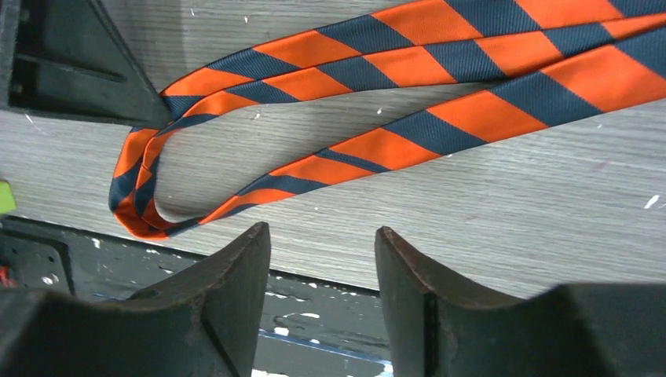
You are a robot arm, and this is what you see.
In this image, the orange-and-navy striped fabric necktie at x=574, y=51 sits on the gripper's right.
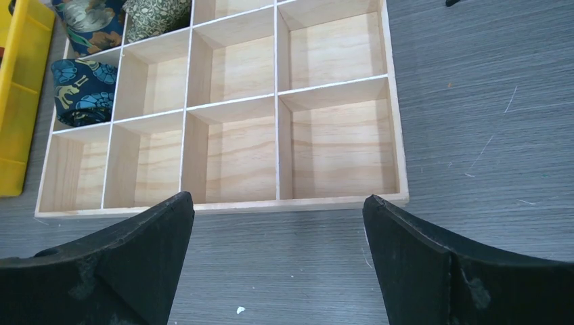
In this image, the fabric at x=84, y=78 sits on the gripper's left.
